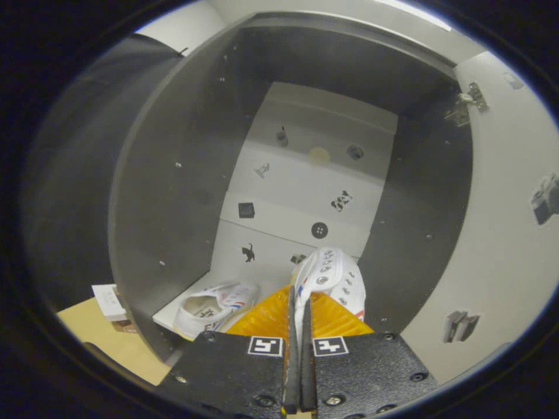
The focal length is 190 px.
Figure out whether point <350, 223> or point <174, 304> is nearer the camera. point <174, 304>
please estimate depth for the dark grey shoe cabinet @ <173, 192>
Round it. 0.23 m
What's the camera's distance to point <359, 136>? Round it. 0.40 m
Let me know the depth of point <216, 219>. Round it. 0.42 m
